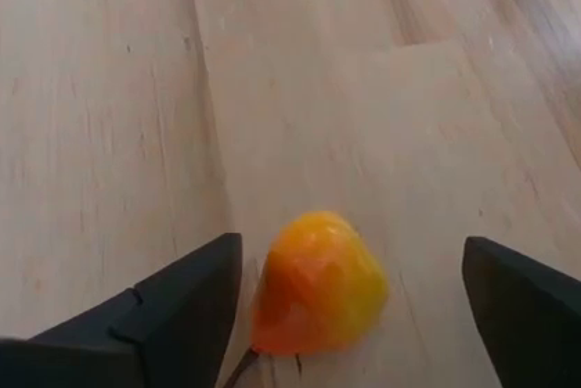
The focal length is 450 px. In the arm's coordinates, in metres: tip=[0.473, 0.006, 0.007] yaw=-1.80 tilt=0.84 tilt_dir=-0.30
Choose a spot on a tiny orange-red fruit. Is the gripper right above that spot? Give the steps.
Tiny orange-red fruit: pixel (313, 283)
Going straight down, the gripper lands at: (363, 252)
Error right in the image ≈ -0.012 m
Error up in the image ≈ -0.009 m
Image right, in the arm's axes = (cos(yaw), sin(yaw)) = (cos(-1.80), sin(-1.80)) = (-0.227, -0.974)
Image up, in the arm's axes = (-sin(yaw), cos(yaw)) = (0.974, -0.227)
Move = error right × image right + error up × image up = -0.012 × (-0.227, -0.974) + (-0.009) × (0.974, -0.227) = (-0.006, 0.014) m
Goal = tip + move = (0.473, 0.006) + (-0.006, 0.014) = (0.467, 0.020) m
Distance to move = √((-0.006)² + 0.014²) = 0.015 m
Lined up (within 0.02 m)? 0.015 < 0.02, so yes
